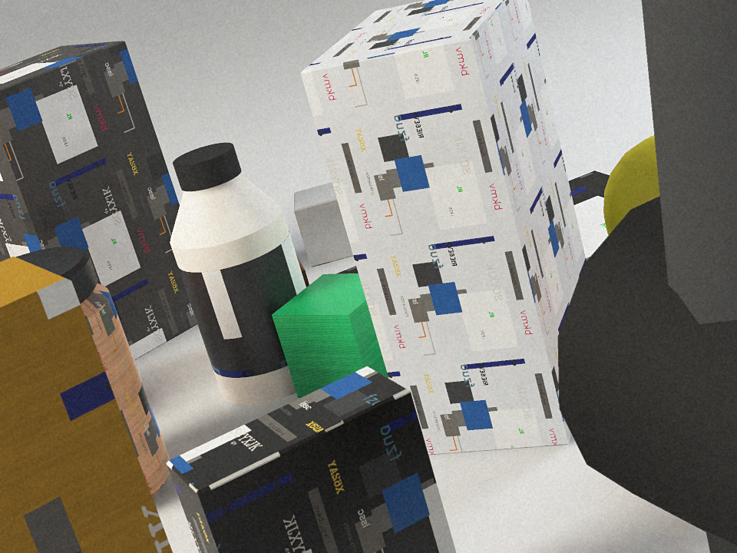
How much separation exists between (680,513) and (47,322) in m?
0.142

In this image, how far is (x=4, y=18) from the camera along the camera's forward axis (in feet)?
9.051

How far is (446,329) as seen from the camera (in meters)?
0.520

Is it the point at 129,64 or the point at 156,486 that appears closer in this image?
the point at 156,486

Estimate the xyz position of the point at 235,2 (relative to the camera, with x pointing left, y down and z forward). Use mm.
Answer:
(204, -419, 2017)

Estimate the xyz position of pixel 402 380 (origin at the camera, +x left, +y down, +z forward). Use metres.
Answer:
(-0.014, 0.042, 0.536)

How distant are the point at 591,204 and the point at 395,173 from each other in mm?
271

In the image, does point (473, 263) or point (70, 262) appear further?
point (70, 262)

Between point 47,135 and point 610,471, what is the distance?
1.504 feet

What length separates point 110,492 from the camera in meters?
0.293

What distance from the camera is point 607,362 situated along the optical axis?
28.9 cm

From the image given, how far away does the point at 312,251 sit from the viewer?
0.798 metres

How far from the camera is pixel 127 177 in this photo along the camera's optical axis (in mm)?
723

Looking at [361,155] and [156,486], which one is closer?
[361,155]

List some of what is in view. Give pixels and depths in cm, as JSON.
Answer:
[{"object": "block", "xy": [322, 225], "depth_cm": 79.3}, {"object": "bottle", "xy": [235, 273], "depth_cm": 61.5}]

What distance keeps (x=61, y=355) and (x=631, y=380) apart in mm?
122

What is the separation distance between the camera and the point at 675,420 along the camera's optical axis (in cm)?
27.2

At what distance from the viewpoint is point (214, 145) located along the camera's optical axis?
0.633 metres
